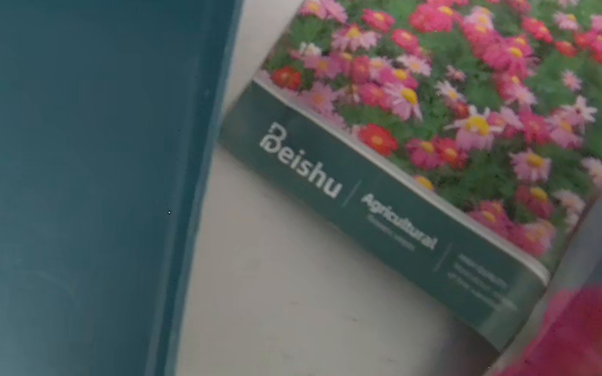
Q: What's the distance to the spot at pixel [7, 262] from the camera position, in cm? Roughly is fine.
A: Depth: 12 centimeters.
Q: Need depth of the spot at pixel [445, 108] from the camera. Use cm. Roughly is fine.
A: 18 centimeters from the camera.
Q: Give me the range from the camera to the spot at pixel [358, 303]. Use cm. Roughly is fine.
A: It's roughly 17 centimeters from the lens.
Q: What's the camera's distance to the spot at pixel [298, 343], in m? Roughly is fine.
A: Looks like 0.16 meters.
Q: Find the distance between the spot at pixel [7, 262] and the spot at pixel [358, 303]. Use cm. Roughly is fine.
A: Around 10 centimeters.
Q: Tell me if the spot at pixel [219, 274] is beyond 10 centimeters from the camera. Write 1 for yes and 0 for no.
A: 1
